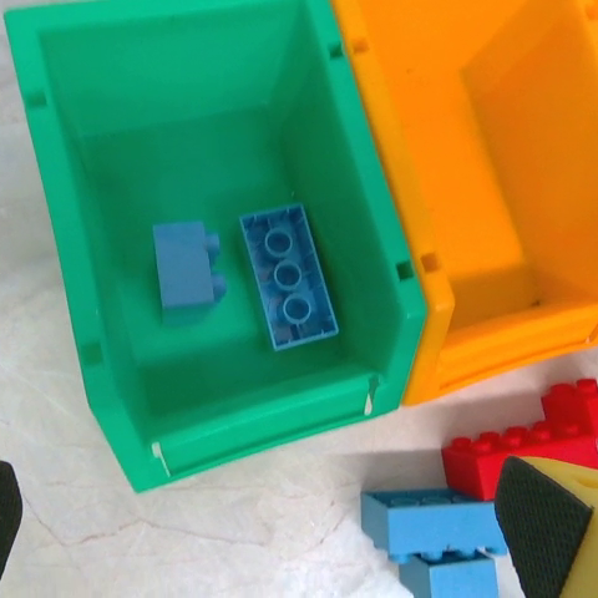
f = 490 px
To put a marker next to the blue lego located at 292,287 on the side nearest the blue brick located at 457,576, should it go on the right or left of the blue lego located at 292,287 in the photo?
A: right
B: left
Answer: A: right
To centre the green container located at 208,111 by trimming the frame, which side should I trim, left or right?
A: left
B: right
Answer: B: right
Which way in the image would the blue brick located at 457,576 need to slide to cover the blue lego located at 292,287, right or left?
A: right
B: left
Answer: B: left
